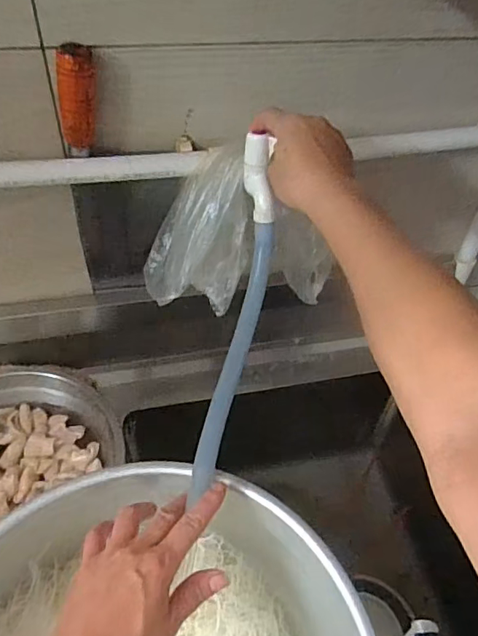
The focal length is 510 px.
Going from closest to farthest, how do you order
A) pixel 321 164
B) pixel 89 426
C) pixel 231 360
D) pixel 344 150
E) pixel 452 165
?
pixel 321 164, pixel 344 150, pixel 231 360, pixel 89 426, pixel 452 165

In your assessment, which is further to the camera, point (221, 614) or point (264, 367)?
point (264, 367)

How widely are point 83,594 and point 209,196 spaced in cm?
37.5

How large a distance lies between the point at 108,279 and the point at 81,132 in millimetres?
216

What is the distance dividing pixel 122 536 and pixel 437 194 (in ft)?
2.187

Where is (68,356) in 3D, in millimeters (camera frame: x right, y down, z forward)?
(-260, 59, 777)

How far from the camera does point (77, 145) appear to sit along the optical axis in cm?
52.2

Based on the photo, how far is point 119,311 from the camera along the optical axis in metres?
0.820

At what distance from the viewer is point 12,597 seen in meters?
0.445

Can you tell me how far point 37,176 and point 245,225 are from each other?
0.226 m

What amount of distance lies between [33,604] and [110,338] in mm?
428

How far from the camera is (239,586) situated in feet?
1.662

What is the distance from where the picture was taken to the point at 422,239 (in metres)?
0.836

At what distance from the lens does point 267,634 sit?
496mm

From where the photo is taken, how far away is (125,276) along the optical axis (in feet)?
2.171

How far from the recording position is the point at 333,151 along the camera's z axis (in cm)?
42.5

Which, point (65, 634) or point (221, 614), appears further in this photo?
point (221, 614)

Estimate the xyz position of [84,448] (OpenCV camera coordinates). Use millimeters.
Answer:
(-197, 167, 654)

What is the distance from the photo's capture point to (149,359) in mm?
847

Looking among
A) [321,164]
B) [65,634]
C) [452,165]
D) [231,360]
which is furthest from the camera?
[452,165]

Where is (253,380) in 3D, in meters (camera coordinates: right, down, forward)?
(0.023, 0.096, 0.789)

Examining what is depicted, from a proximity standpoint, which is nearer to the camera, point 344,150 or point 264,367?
point 344,150

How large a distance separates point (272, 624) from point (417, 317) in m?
0.371
